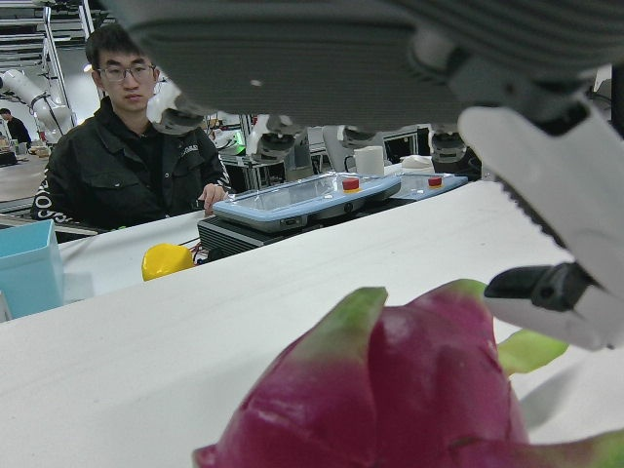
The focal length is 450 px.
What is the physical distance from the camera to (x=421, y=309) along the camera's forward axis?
15.8cm

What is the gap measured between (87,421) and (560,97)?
31.7 centimetres

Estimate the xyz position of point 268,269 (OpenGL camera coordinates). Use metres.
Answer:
(-0.050, -0.042, -0.505)

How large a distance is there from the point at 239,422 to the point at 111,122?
1.435m

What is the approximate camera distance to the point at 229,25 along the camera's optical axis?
7.8 cm

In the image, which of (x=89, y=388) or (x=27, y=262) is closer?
(x=89, y=388)

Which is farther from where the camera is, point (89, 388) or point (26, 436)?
point (89, 388)

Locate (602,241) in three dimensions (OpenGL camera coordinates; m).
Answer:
(0.052, -0.002, -0.081)

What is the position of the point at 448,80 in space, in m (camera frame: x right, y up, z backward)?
(0.024, 0.027, -0.081)

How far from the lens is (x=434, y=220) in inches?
23.71

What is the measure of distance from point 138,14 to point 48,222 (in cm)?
85.3

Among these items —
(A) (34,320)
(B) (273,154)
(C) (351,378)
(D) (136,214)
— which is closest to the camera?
(C) (351,378)

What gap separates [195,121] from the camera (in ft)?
0.527

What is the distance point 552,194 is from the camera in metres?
0.080

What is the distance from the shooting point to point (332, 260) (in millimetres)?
507

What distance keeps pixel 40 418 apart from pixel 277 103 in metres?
0.303

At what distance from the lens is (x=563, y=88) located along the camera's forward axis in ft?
0.236

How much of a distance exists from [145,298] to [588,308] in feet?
1.445

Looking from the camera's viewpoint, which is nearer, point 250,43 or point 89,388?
point 250,43

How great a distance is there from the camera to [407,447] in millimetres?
119

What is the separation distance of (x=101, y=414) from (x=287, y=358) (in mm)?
224

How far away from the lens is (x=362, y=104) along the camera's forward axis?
0.318 ft

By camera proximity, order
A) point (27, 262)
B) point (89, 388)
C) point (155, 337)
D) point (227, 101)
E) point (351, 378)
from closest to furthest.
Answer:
point (227, 101) < point (351, 378) < point (89, 388) < point (155, 337) < point (27, 262)
